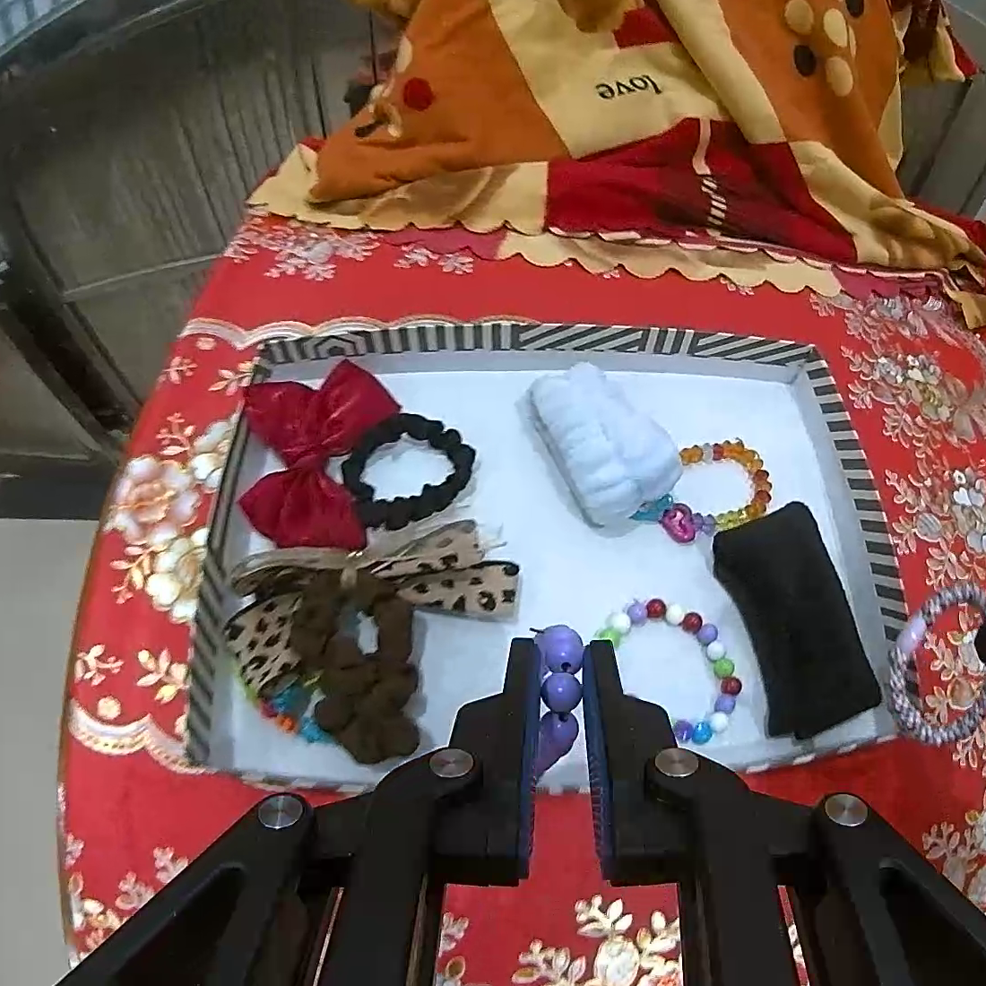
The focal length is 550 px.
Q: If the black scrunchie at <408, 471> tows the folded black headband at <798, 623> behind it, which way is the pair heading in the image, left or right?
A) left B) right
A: A)
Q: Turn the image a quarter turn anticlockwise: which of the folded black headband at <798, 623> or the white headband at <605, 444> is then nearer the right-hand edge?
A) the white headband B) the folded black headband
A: B)
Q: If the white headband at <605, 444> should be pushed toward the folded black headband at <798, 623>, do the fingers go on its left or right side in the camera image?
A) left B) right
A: A)
